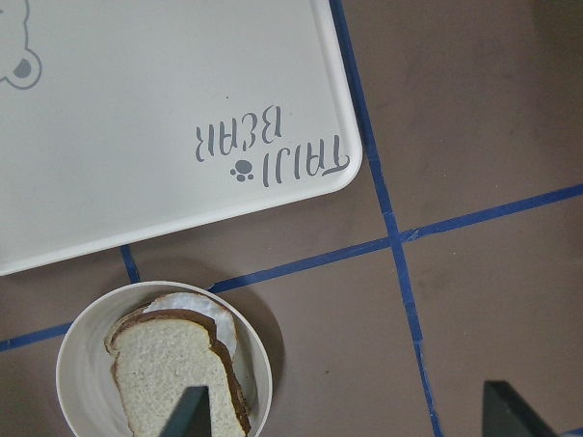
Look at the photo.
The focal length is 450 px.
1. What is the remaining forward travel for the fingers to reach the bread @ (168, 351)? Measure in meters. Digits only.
0.215
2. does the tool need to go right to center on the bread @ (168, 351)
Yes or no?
no
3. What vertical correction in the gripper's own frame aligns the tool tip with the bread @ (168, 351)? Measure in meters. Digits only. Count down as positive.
0.069
